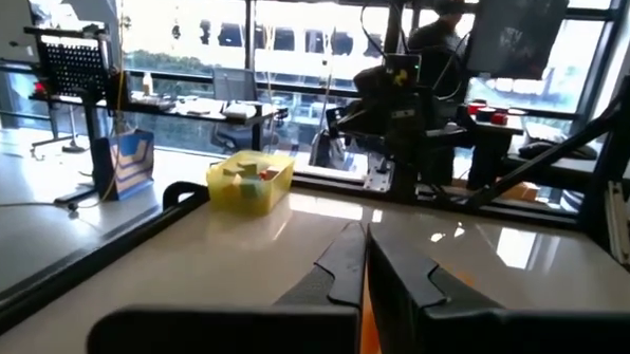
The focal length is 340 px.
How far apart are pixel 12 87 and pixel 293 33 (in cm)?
327.5

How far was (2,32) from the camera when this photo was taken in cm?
345.5

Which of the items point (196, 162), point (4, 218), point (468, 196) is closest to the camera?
point (468, 196)

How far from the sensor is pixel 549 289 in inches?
17.96

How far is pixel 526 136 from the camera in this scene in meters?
1.034

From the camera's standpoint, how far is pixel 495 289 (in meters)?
0.448

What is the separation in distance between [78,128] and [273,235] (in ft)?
13.854

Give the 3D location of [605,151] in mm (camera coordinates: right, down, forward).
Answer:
(527, -46, 603)

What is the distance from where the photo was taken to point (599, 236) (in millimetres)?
610

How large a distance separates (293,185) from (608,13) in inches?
131.47

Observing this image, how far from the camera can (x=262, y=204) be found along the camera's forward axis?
23.91 inches

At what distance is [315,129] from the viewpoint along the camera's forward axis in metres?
3.371

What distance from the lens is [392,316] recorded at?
7.2 cm

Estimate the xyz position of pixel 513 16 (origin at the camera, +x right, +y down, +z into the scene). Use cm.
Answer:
(59.1, -48.0, 100.2)

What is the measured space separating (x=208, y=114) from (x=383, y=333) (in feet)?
6.837

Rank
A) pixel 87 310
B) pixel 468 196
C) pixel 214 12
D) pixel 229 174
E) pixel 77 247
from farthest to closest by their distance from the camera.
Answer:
1. pixel 214 12
2. pixel 77 247
3. pixel 468 196
4. pixel 229 174
5. pixel 87 310

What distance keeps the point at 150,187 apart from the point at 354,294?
10.735ft

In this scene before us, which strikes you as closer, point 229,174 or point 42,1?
point 229,174

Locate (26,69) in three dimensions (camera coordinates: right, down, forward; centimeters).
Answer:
(-307.2, -114.9, 370.0)

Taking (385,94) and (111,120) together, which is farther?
(111,120)

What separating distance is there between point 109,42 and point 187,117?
69.4 centimetres

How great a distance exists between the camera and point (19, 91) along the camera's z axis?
12.686 feet

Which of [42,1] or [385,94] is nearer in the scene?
[385,94]
